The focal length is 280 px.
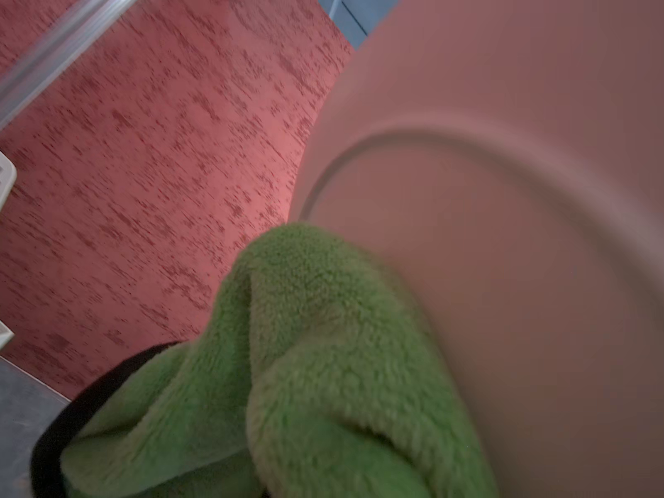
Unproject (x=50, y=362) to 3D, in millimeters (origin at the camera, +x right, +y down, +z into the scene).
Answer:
(-590, 223, 574)

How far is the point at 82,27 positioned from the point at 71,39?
0.100 feet

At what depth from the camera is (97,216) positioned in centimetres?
57.2

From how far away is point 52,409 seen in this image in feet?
1.64

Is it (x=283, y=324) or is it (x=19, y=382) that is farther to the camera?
(x=19, y=382)

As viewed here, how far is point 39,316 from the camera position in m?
0.56

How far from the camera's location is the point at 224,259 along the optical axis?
0.64 m

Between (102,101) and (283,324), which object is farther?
(102,101)

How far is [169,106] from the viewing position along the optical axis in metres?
0.59

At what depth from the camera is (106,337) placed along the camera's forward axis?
23.47 inches

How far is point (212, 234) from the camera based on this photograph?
0.63 meters

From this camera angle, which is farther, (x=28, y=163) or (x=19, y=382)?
(x=28, y=163)

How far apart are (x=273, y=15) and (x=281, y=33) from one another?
3.8 cm

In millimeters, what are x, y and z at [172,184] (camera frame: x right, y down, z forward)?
(-349, -131, 601)

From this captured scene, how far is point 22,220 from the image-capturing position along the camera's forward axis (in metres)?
0.54

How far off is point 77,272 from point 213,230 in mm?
280

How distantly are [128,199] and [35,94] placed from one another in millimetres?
233
